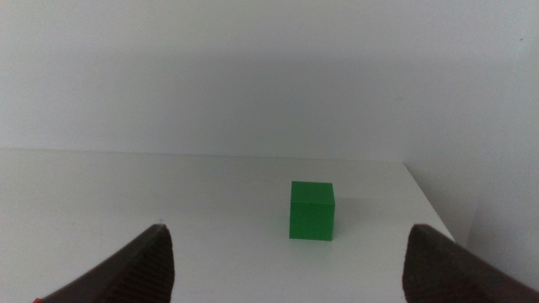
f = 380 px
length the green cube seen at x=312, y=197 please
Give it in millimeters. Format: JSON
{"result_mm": 69}
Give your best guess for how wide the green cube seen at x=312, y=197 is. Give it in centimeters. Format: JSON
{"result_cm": 5}
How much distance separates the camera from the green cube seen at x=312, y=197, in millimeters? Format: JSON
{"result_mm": 443}
